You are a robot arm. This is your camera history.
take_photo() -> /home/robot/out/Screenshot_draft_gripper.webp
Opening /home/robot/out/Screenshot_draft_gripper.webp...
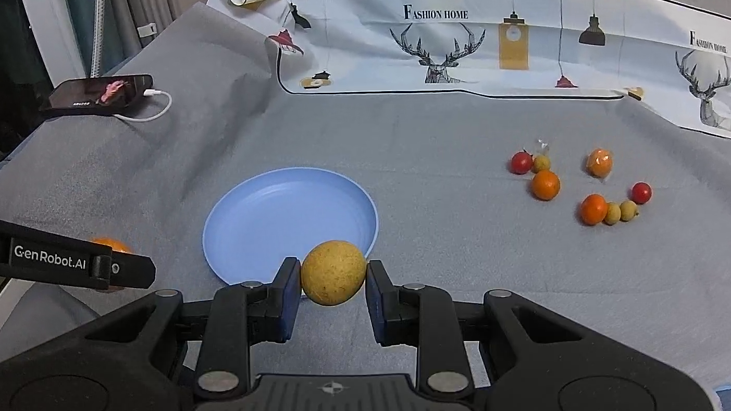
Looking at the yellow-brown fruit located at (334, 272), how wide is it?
2.5 cm
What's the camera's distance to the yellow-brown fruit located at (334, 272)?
13.3 cm
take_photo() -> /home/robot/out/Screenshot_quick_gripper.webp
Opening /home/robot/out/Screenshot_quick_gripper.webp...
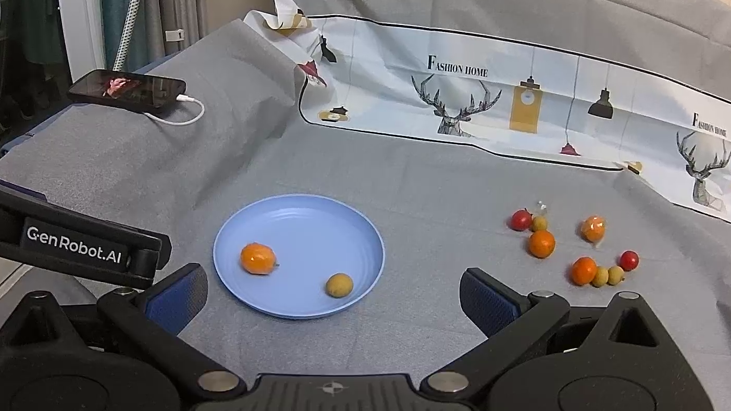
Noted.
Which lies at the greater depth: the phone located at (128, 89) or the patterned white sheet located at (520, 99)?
the patterned white sheet
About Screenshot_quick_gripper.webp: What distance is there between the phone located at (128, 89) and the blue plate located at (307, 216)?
29.1 cm
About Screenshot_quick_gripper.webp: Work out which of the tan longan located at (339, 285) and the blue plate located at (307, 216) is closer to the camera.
the tan longan
